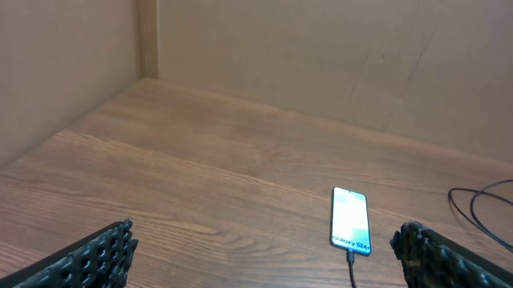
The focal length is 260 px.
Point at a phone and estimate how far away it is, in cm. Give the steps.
Location: (349, 215)
Opposite edges: (332, 220), (368, 222)
Apparent span = sqrt((368 - 332)^2 + (222 - 220)^2) = 36 px
Actual span ≈ 7.7 cm
Distance = focal length * actual span / apparent span = 260 * 7.7 / 36 = 55.6 cm
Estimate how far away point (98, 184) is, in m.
0.519
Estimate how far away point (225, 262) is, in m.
0.430
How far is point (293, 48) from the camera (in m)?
0.796
